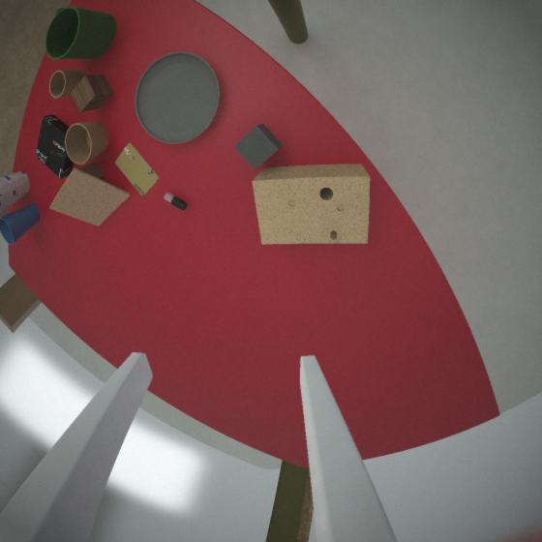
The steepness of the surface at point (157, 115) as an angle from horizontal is 1°.
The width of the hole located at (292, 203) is 1 cm.
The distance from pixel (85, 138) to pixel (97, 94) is 11 cm.
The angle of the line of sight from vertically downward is 36°.
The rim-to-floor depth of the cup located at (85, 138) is 5 cm.
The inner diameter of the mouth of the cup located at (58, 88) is 5 cm.
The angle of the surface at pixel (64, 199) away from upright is 50°.
